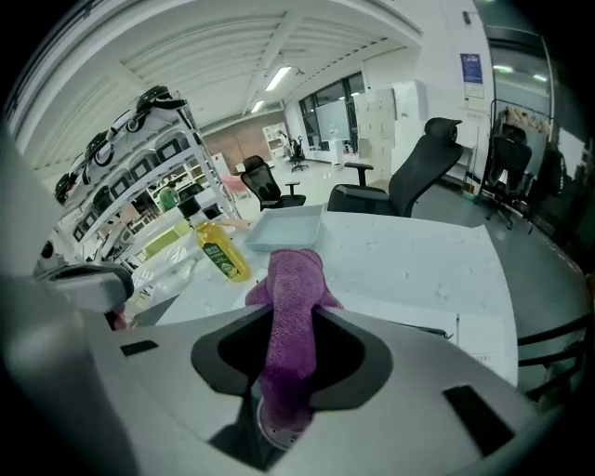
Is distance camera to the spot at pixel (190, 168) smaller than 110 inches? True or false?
False.
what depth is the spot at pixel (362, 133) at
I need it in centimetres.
Looks like 238.1 centimetres.
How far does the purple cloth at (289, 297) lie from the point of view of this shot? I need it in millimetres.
I'd estimate 91 millimetres.
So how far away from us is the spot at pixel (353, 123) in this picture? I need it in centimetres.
I'd estimate 304.5 centimetres.
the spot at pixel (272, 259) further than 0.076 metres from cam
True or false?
True.
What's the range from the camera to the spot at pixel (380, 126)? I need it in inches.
It's roughly 77.0 inches from the lens.
